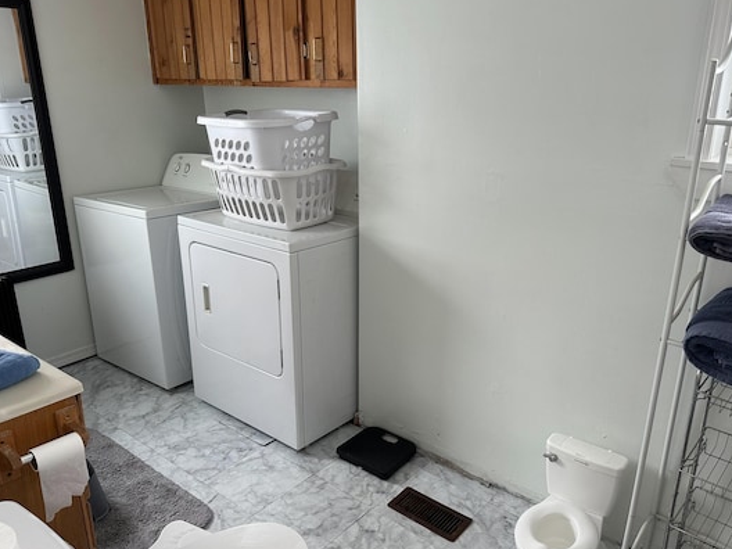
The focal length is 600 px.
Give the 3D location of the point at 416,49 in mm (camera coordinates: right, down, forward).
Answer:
(179, -793, 2142)

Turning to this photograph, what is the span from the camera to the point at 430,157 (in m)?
2.21

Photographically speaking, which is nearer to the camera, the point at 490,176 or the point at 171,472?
the point at 490,176

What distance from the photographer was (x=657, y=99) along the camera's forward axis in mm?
1689

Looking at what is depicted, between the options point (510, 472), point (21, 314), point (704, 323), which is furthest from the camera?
point (21, 314)

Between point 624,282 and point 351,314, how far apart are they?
3.87 ft

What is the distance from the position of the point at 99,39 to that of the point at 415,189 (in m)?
1.96

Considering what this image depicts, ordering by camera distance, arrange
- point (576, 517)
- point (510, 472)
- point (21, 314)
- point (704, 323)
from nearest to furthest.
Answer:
1. point (704, 323)
2. point (576, 517)
3. point (510, 472)
4. point (21, 314)

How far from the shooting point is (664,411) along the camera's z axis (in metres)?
1.86

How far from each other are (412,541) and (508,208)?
3.95ft

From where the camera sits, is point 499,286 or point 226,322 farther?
point 226,322

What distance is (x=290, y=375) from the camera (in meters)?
2.46

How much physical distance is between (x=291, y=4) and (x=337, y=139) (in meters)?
0.66

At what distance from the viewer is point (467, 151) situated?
210cm

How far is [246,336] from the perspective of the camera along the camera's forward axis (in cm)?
260

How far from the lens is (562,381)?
2061 mm

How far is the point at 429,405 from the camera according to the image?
98.2 inches

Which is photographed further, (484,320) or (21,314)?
(21,314)

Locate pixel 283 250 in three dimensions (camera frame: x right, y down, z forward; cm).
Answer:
(-32, -9, 232)

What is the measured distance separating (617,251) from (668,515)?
2.83 feet

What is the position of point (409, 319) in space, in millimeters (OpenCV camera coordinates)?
(179, 185, 2452)

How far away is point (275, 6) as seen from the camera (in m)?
2.58

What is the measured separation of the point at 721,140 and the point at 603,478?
1.08m
